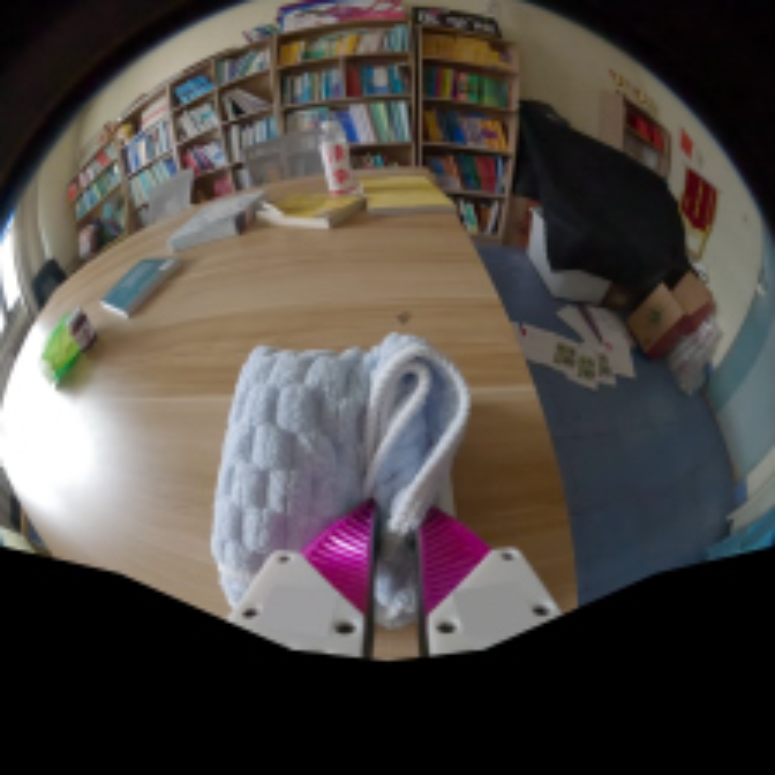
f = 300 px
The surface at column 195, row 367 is zero centimetres above the table.
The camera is twenty-three centimetres above the table.
